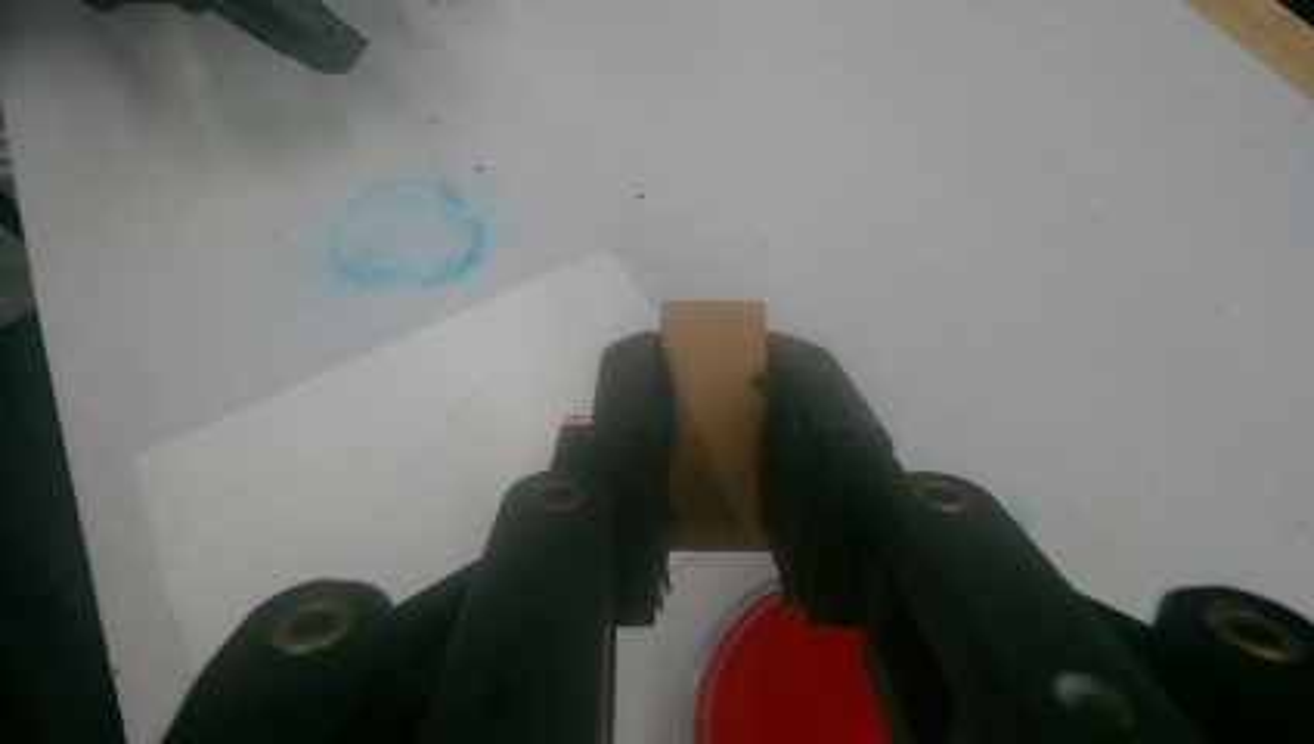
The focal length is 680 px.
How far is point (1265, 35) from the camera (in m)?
0.339
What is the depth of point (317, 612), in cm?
6.0
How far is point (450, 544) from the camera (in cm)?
17.6
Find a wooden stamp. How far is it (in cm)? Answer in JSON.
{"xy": [714, 420], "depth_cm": 9.5}
